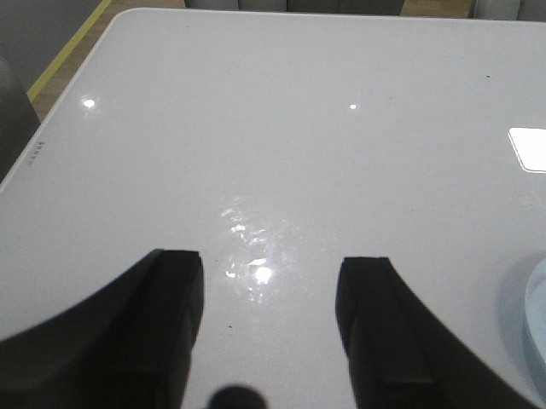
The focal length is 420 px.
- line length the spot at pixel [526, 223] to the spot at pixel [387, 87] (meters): 0.27
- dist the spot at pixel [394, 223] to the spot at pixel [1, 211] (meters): 0.43
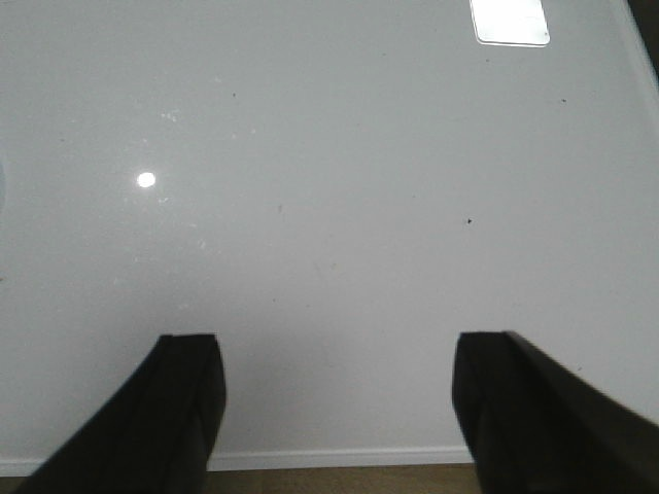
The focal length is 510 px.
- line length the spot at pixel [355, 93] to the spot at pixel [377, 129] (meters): 0.04
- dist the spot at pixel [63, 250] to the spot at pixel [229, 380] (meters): 0.15
